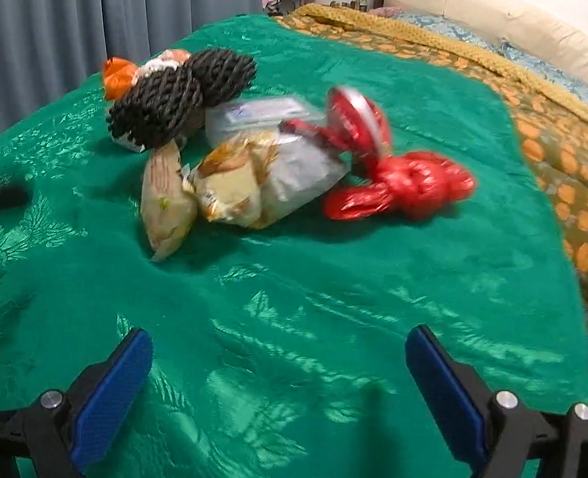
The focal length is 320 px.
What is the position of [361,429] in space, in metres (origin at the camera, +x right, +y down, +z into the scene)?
(0.028, 0.076, 0.109)

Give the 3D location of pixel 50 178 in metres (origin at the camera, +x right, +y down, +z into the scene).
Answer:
(-0.209, -0.055, 0.214)

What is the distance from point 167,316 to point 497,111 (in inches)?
21.77

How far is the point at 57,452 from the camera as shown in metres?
0.04

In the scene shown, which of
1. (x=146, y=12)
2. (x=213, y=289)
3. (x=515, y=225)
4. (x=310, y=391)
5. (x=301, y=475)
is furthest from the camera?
(x=146, y=12)

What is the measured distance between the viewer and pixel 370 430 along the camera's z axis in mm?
109

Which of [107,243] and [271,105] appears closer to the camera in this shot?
[107,243]

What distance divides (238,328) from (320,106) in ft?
0.93

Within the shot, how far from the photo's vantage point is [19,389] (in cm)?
9.5

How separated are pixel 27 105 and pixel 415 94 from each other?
1.28 meters

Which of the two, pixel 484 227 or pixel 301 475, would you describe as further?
pixel 484 227

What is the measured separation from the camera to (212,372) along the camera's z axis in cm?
12.2

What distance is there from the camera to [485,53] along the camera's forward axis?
900 millimetres

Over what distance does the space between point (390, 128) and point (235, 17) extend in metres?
0.57

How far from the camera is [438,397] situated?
0.08m

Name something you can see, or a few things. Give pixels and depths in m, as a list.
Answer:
- crumpled silver packet (277, 174): 0.164 m
- knotted red plastic bag (406, 187): 0.191 m
- black ridged bag (174, 102): 0.175 m
- pale snack bag (168, 200): 0.149 m

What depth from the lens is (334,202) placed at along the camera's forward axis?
178mm

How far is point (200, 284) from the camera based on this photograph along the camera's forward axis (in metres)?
0.15
